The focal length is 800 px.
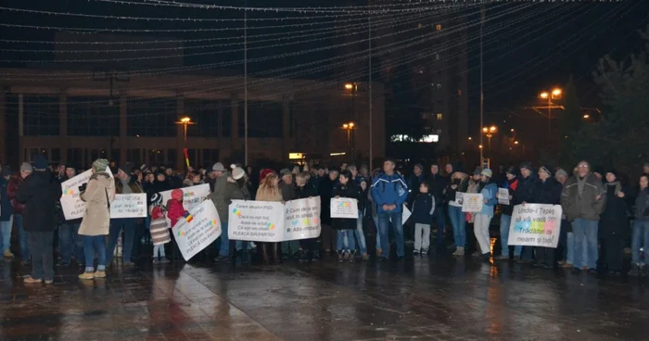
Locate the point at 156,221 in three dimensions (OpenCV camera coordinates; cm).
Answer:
(-329, 100, 1553)

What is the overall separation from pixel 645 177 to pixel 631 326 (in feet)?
17.1

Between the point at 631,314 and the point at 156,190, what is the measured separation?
1033 cm

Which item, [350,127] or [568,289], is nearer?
[568,289]

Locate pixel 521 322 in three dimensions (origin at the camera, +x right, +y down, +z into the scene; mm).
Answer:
(2380, 1843, 9609)

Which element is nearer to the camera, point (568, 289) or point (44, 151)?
point (568, 289)

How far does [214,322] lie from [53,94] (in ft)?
199

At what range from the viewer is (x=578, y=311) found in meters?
10.4

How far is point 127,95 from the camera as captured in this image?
65.9 m

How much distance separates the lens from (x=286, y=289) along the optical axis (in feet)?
39.8

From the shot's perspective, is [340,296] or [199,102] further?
[199,102]

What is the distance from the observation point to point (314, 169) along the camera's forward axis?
852 inches

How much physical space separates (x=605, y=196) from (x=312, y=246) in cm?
573

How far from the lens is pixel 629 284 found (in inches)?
508

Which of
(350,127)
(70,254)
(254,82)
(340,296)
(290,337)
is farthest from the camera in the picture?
(254,82)

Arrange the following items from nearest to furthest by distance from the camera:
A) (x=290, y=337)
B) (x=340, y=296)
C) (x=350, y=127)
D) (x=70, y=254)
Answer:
(x=290, y=337), (x=340, y=296), (x=70, y=254), (x=350, y=127)

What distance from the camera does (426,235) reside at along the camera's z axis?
673 inches

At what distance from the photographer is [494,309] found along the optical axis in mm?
10469

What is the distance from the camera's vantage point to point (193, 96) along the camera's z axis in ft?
224

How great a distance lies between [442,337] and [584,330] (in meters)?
1.77

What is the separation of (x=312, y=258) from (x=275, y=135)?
2292 inches

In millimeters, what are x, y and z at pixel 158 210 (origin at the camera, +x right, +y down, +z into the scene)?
(-3260, 790, 15578)

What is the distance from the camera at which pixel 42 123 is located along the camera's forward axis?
67625 millimetres
